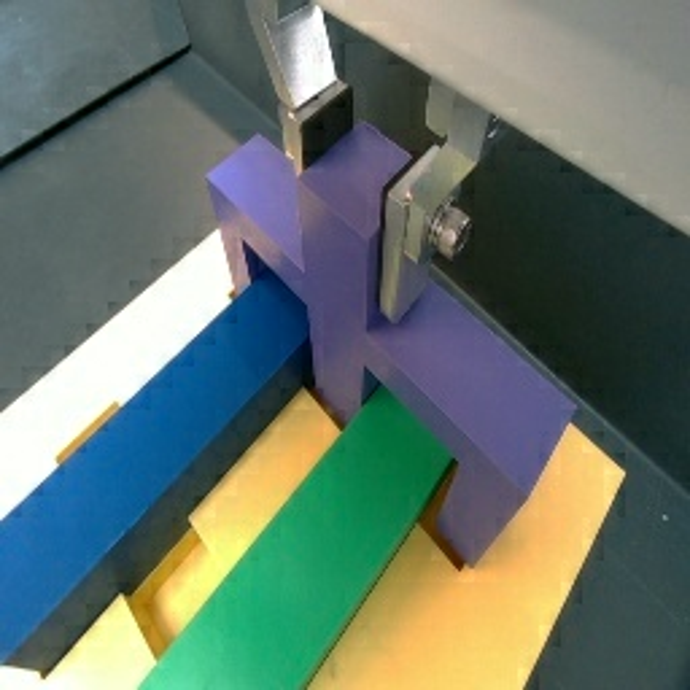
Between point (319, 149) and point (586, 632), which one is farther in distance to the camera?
point (586, 632)

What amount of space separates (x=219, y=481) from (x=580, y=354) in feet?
0.72

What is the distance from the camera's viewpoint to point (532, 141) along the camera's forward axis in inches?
9.47

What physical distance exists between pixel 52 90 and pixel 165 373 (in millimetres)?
321

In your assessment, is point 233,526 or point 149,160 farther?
point 149,160

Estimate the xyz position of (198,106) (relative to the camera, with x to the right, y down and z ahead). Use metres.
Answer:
(-0.132, -0.169, 0.396)

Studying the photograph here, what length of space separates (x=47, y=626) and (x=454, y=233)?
16.8cm

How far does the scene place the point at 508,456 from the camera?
0.13 metres

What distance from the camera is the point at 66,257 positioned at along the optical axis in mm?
319

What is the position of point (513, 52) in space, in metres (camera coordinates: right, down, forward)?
(0.028, -0.035, 0.066)

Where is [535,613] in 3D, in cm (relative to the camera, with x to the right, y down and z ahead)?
(8.0, 8.2, 16.8)

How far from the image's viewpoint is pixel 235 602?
0.474 feet

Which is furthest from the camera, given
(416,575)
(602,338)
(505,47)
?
(602,338)

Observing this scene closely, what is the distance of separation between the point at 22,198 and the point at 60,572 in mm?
296

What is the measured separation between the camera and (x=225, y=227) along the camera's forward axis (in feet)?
0.64

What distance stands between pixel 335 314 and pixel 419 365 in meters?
0.03

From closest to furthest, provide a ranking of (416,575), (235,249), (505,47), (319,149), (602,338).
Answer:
(505,47)
(319,149)
(416,575)
(235,249)
(602,338)

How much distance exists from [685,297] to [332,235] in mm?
199

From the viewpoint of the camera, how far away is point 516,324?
0.28 meters

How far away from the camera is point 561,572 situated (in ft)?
0.57

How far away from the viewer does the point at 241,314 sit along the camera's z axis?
196 millimetres

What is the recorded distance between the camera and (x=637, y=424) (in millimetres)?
249

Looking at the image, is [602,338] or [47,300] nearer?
[602,338]
